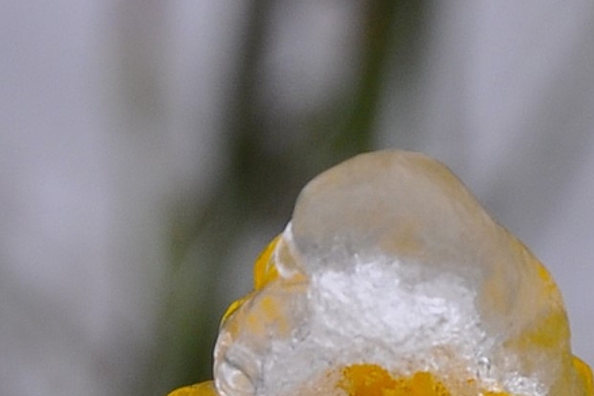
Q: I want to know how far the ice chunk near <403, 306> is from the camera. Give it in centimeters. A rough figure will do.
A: 18
